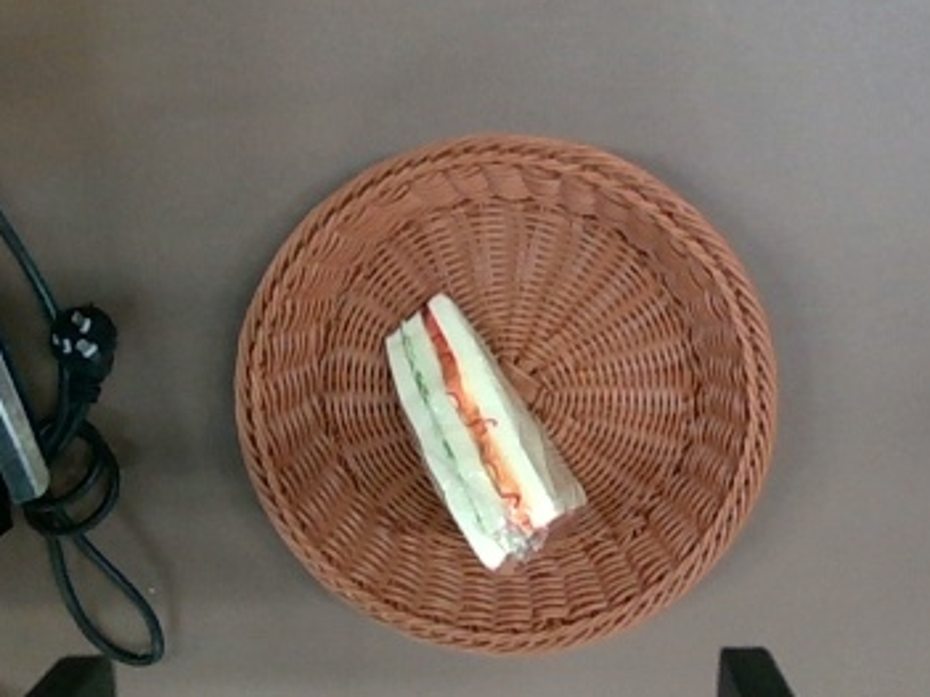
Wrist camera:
Input: As a diptych made by cutting this image in two, which panel omits the part of the basket located at x=650, y=335, right or left?
Output: left
Input: Which way should the camera pan to bring the basket located at x=650, y=335 to the centre of the view, left or right?
Output: right
